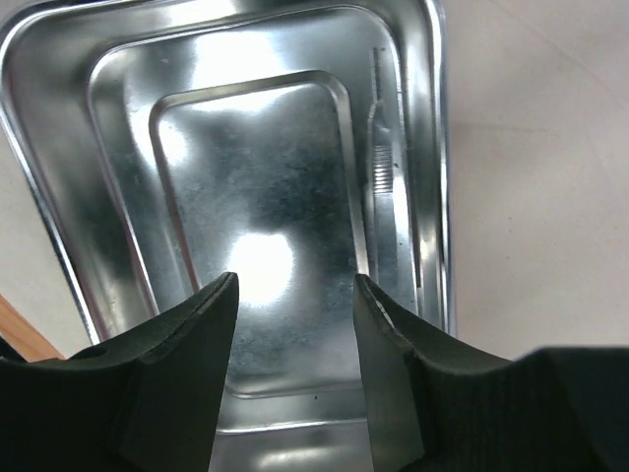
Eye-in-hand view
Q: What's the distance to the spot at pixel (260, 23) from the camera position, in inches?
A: 6.4in
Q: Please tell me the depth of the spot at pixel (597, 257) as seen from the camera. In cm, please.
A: 19.5cm
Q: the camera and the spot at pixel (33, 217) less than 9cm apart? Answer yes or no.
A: no
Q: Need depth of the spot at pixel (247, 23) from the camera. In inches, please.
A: 6.4in
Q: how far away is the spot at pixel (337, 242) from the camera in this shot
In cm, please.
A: 19.5cm
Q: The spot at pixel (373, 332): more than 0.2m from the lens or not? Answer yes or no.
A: no
